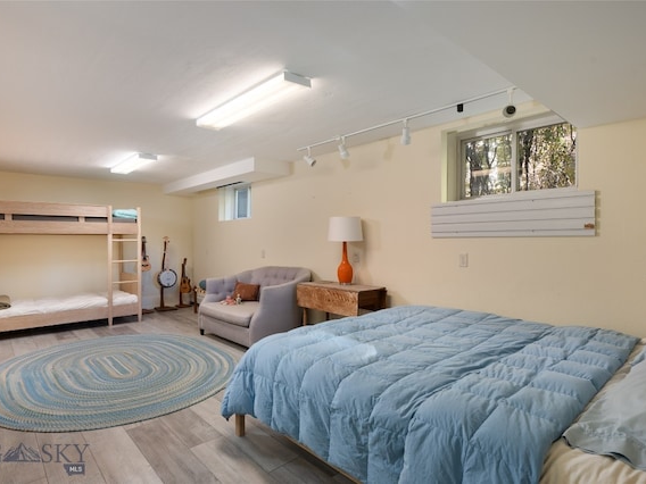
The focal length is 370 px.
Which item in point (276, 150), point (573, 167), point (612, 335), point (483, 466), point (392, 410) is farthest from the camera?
point (276, 150)

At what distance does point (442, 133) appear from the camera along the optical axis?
11.2ft

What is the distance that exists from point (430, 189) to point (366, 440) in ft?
8.30

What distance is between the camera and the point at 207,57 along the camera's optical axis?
6.97ft

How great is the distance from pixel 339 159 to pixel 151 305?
4451mm

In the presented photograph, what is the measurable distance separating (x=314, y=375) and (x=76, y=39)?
7.03ft

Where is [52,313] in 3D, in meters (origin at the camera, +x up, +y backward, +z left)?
(-0.94, -4.76, 3.56)

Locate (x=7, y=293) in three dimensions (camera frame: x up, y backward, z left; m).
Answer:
(-0.77, -5.35, 4.68)

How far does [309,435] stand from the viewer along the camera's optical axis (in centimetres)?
175

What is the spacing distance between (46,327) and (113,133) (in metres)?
3.28

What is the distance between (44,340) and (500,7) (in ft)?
18.2

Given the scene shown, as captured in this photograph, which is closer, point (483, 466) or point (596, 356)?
point (483, 466)

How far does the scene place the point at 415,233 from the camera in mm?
3635

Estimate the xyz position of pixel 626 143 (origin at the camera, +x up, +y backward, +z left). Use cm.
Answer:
(66, -253, -204)

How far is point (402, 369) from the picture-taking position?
1717mm

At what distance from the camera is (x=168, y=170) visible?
553 centimetres

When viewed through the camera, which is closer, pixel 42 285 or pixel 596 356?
pixel 596 356

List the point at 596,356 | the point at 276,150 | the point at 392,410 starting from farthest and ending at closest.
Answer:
the point at 276,150, the point at 596,356, the point at 392,410

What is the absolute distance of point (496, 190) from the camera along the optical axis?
330 cm

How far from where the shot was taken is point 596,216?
2.64m

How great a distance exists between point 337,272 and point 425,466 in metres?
2.93

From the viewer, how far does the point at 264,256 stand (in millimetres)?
5439

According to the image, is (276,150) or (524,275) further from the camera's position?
(276,150)
